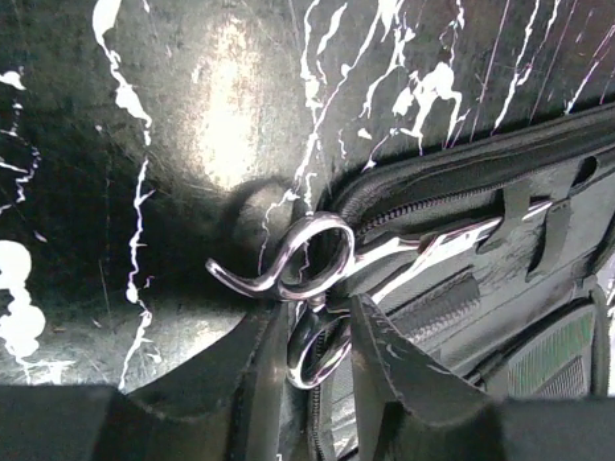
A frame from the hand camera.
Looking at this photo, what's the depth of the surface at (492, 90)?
16.9 cm.
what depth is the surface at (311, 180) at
13.8 cm.
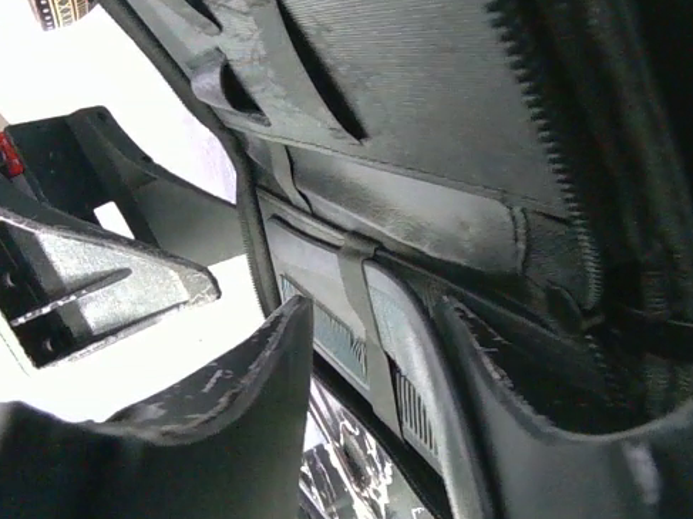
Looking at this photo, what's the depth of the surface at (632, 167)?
7.0 cm.
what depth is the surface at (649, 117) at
6.5 cm.
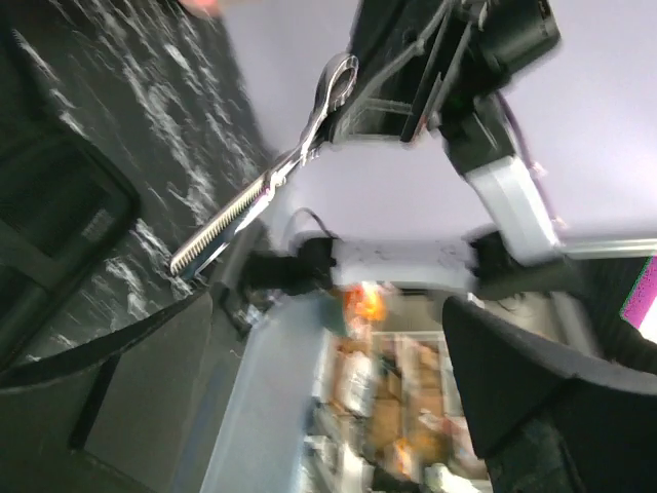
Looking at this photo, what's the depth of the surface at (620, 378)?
7.2 cm.
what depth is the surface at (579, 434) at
6.8 cm.
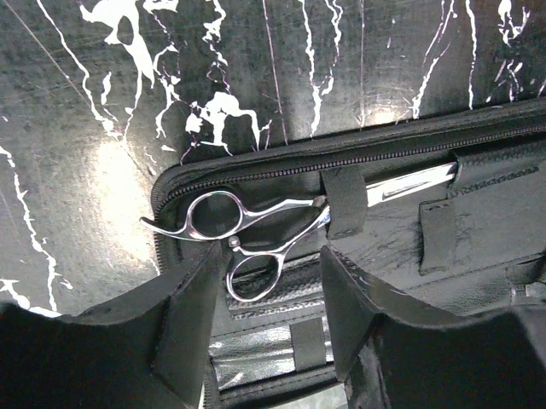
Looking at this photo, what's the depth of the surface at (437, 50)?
14.9 cm.
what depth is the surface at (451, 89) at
15.6 cm.
